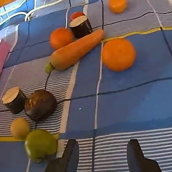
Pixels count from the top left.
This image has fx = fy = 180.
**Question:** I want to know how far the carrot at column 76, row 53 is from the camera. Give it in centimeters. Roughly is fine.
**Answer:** 24cm

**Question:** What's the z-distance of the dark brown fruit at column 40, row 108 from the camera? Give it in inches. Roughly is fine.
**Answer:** 8in

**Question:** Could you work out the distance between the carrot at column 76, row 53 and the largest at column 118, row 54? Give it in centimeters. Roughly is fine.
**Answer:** 7cm

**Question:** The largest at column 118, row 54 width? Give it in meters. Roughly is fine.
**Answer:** 0.04m

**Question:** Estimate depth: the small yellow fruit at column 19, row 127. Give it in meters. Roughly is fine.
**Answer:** 0.19m

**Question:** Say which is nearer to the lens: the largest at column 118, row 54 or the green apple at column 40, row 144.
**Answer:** the green apple

